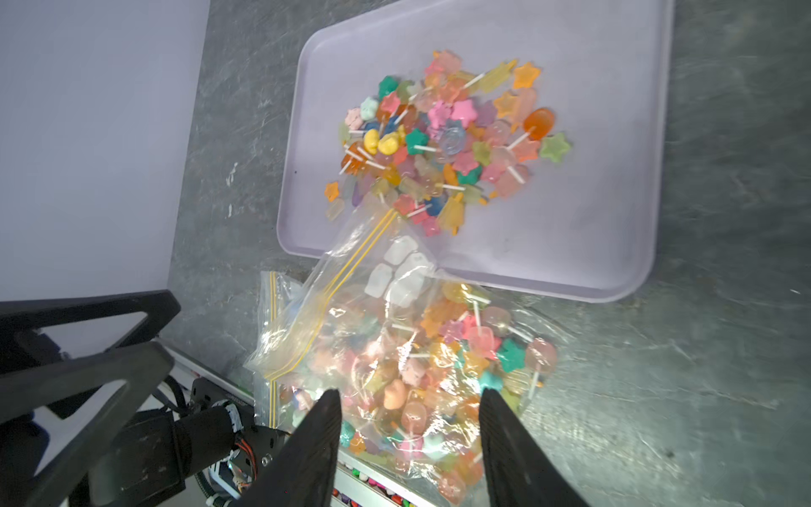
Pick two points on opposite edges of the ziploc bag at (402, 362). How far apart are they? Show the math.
True size ≈ 19.5 cm
Opposite edges: (343, 446), (461, 280)
Size in the image = √((461 - 343)² + (446 - 280)²) = 204 px
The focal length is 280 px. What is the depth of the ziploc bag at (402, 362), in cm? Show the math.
Depth = focal length · true size / size in the image = 280 · 19.5 / 204 = 26.8 cm
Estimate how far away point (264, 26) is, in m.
0.457
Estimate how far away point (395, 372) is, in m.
0.266
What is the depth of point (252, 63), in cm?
46.1
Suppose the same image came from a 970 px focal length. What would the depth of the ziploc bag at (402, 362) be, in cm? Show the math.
Depth = focal length · true size / size in the image = 970 · 19.5 / 204 = 92.7 cm
